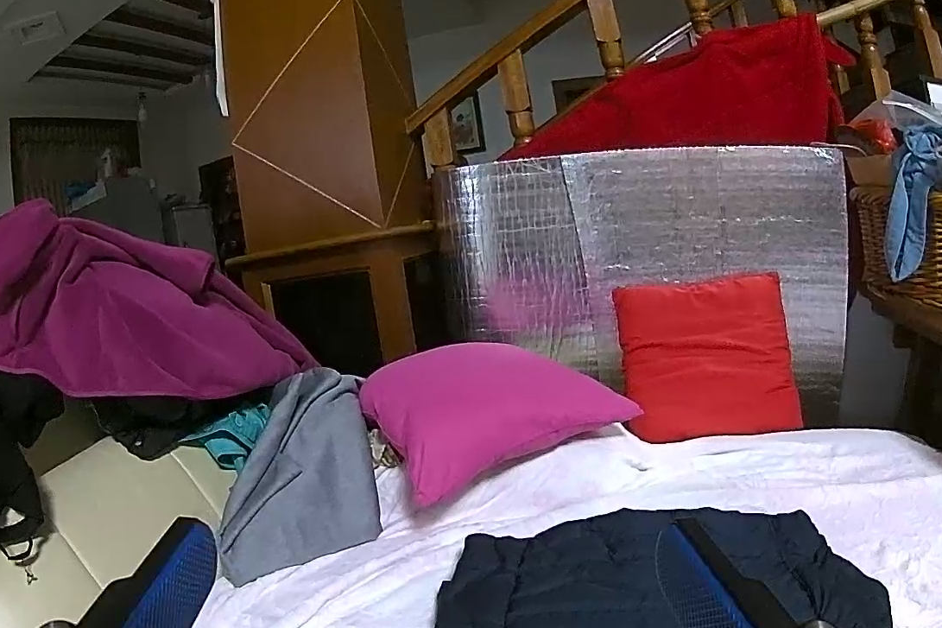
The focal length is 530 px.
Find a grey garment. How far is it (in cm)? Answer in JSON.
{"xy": [300, 501], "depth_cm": 80.0}
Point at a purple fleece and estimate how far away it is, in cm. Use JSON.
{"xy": [98, 310], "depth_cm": 65.0}
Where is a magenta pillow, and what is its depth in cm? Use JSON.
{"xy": [458, 411], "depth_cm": 79.7}
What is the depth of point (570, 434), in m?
0.83
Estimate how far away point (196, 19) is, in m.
3.10
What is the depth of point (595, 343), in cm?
124.8
